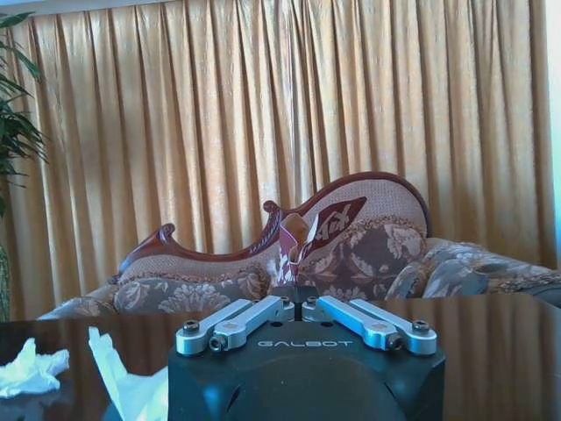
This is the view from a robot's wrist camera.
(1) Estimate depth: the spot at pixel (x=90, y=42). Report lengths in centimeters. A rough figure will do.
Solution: ~233 cm
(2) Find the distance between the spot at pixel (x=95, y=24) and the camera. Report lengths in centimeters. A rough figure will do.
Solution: ~232 cm
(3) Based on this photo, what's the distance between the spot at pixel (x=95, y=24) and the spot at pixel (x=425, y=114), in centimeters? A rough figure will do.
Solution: ~231 cm
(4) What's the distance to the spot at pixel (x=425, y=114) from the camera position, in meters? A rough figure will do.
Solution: ~2.26 m
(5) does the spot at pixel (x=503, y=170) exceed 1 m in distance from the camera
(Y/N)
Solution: Y
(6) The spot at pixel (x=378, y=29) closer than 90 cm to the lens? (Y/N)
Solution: N
